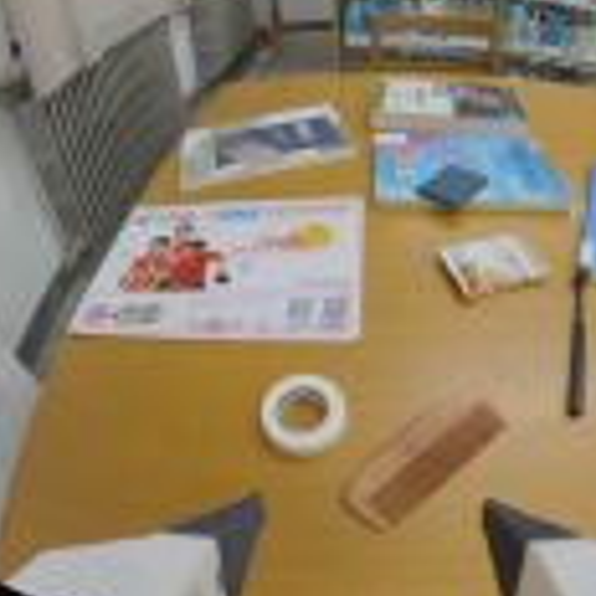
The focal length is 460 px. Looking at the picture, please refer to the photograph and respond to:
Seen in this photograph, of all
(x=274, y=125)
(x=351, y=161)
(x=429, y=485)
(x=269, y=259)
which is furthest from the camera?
(x=274, y=125)

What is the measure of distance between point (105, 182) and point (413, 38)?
5.541ft

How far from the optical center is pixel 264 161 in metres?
0.62

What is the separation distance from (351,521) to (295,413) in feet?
0.34

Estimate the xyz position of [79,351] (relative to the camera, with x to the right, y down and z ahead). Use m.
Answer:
(-0.234, 0.056, 0.436)

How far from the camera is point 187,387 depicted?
0.39 metres

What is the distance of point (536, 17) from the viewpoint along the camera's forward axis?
6.037 ft

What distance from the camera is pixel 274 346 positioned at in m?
0.41

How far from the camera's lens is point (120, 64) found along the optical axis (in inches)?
64.35

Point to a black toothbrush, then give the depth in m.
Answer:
(578,341), 0.351 m

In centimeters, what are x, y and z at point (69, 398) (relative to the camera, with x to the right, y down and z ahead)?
(-22.9, 9.7, 39.6)

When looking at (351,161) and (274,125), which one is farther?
(274,125)

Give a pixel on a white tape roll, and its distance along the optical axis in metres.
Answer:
(305, 413), 0.357 metres

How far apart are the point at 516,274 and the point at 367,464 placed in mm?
248

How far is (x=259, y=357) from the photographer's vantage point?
403mm

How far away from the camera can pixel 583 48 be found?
74.20 inches

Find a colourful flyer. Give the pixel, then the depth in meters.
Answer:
(228, 264), 0.495 meters

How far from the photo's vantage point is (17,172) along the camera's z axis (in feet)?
4.32

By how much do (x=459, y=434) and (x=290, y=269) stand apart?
9.68 inches

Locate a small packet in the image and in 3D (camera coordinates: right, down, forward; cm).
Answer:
(490, 264), at (19.5, -3.4, 42.8)

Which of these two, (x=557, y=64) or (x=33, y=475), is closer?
(x=33, y=475)

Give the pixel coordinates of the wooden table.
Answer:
[177,449]
